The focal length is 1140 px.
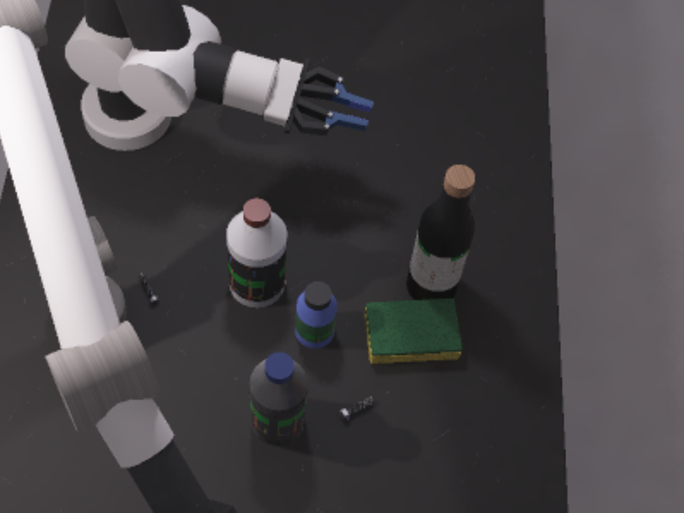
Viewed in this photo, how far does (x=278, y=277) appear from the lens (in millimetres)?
1317

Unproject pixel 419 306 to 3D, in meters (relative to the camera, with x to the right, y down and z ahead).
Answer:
(0.089, 0.058, 1.343)

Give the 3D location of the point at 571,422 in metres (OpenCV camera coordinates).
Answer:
(0.384, 0.280, 1.977)

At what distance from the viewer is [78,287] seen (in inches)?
34.99

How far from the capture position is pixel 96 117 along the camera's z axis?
144.1 cm

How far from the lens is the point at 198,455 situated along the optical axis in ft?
4.133

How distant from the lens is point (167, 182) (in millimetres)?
1439

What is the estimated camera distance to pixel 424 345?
1.318 meters

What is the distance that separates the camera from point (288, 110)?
1297mm

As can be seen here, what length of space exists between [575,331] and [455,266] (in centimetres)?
82.8

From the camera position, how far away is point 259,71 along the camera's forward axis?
128.2cm

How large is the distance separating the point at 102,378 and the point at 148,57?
1.649 feet

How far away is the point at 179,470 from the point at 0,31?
0.407 metres

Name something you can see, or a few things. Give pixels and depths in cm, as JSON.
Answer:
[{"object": "bottle", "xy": [278, 400], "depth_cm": 117.9}]
